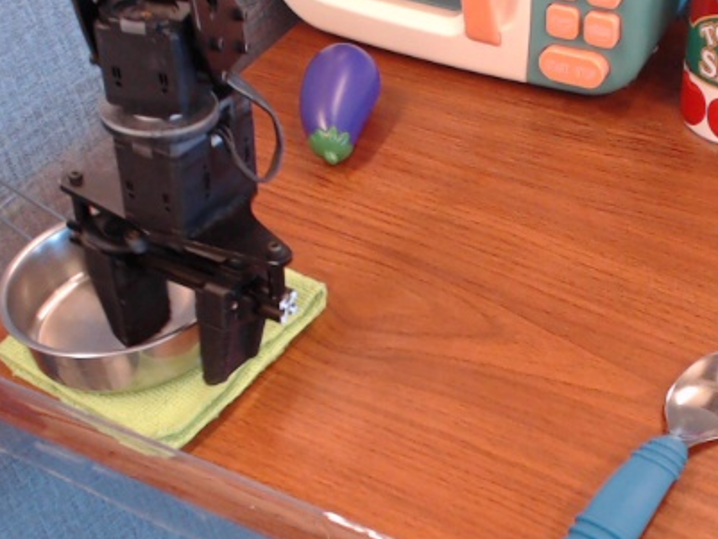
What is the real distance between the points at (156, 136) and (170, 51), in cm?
3.0
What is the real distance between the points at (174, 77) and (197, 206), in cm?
5.3
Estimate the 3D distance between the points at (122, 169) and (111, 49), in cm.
4.8
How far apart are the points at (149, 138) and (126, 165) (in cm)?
2.7
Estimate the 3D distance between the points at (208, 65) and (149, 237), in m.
0.071
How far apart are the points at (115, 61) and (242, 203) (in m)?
0.075
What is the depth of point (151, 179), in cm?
38.5
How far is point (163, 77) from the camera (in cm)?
36.1
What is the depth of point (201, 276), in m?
0.410
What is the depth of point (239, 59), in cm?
39.1
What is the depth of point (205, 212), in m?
0.402
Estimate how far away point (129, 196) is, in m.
0.395
